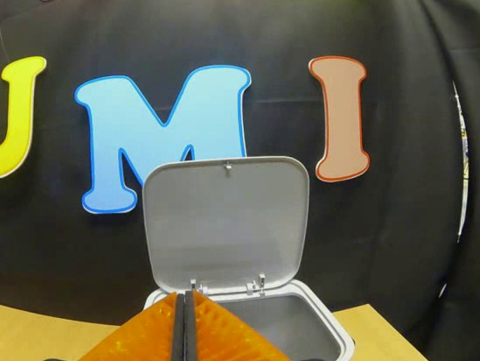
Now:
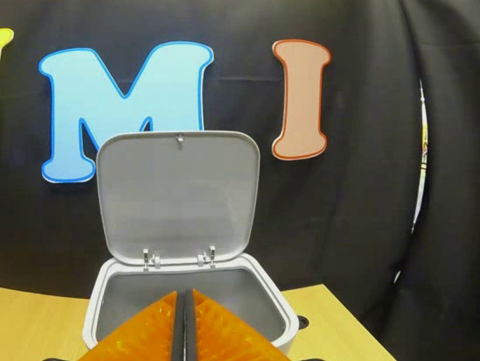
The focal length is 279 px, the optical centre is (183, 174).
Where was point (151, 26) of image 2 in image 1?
[184, 50]
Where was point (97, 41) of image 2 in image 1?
[132, 68]
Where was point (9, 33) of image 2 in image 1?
[41, 61]
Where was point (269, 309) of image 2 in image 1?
[322, 334]
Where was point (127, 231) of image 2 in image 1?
[173, 261]
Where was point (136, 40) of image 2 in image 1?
[171, 66]
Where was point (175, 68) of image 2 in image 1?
[213, 94]
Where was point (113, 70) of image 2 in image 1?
[150, 98]
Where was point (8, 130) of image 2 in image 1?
[46, 161]
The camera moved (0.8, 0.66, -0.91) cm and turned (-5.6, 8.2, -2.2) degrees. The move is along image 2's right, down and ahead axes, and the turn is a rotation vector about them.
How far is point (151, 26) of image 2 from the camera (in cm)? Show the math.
Same point in image 1: (184, 50)
Lens distortion: too large to triangulate
Estimated depth ≈ 48.3 cm
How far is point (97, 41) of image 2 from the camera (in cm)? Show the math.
Same point in image 1: (132, 68)
Lens distortion: too large to triangulate
Estimated depth ≈ 47.9 cm
